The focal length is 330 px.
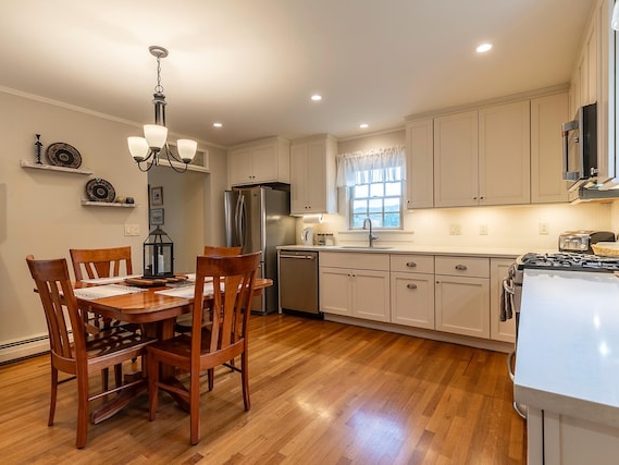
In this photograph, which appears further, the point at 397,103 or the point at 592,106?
the point at 397,103

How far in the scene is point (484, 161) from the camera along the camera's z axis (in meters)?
3.22

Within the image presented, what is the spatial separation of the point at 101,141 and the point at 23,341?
6.71 ft

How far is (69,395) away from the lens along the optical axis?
214cm

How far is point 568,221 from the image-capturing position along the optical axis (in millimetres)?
3084

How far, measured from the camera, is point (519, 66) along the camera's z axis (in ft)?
8.31

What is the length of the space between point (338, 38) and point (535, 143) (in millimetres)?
2093

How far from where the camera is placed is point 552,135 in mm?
2928

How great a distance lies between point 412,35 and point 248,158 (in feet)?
9.71

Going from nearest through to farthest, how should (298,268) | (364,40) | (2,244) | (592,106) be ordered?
(592,106)
(364,40)
(2,244)
(298,268)

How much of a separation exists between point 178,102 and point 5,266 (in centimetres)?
209

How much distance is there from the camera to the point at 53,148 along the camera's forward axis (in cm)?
303

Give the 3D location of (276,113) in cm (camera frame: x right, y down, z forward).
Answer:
(-35, -127, 348)

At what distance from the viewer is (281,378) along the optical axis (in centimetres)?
241

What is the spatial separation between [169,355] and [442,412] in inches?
63.8

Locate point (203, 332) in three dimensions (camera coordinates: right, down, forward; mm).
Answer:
(-681, 644, 2083)

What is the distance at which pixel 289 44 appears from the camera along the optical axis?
219cm

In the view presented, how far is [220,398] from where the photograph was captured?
84.2 inches

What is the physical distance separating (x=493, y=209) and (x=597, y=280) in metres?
2.18

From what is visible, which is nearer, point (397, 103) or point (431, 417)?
point (431, 417)

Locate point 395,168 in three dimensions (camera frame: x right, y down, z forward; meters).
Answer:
(1.04, -0.78, 3.98)

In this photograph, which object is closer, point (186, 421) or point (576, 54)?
point (186, 421)

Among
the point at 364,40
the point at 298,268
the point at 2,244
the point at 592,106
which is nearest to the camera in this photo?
the point at 592,106
